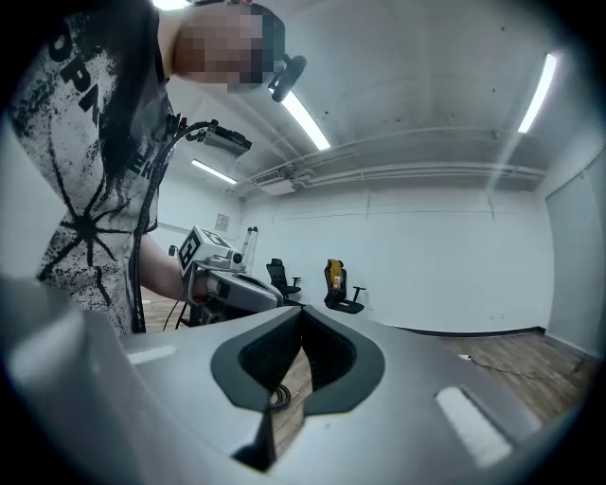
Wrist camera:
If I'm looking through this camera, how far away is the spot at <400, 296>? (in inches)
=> Looks like 85.5 in.
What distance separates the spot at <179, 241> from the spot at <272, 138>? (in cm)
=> Straight line: 404.3 cm.
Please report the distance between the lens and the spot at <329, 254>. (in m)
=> Roughly 3.098 m from the viewpoint.
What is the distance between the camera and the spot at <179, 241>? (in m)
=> Roughly 3.666 m from the viewpoint.
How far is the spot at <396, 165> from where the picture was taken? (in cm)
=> About 212.5 cm from the camera.
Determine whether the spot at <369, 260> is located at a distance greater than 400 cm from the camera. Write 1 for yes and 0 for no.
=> 0
